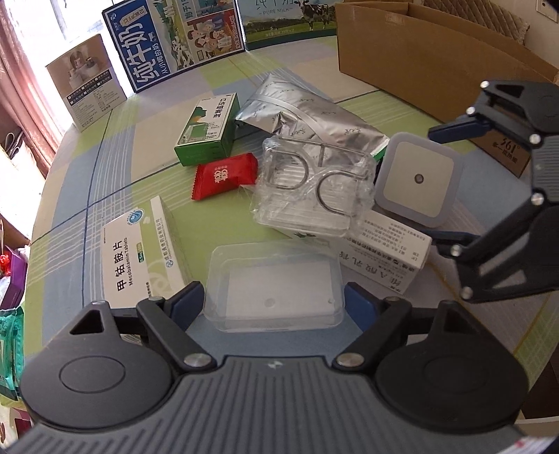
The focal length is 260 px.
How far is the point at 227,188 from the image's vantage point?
0.242 m

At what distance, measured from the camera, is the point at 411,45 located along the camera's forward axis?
23.7cm

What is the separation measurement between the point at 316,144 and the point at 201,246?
0.124 m

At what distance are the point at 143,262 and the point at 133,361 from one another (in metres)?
0.141

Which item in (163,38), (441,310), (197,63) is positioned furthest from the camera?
(197,63)

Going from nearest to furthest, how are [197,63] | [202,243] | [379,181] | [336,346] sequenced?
[336,346], [379,181], [202,243], [197,63]

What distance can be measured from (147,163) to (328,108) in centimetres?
22.9

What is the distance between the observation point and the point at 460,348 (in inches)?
2.17

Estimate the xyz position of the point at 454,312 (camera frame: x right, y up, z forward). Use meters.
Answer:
(0.066, -0.033, 0.076)

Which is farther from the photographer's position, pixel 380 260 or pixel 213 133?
pixel 213 133

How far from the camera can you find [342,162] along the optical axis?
0.550ft

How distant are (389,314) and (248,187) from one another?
183 millimetres

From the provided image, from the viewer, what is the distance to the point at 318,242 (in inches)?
6.23

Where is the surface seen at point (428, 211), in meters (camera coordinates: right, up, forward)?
(0.115, 0.009, 0.173)

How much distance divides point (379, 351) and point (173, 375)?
56mm

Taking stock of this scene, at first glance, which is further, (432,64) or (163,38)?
(163,38)

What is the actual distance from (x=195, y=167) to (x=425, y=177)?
0.231 meters

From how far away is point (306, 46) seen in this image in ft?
1.619

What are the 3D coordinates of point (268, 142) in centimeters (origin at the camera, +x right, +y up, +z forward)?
(-0.5, 5.5, 17.4)

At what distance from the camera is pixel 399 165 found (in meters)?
0.180

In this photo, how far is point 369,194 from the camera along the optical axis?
16.3 cm

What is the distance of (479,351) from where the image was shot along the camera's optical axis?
5.1 centimetres
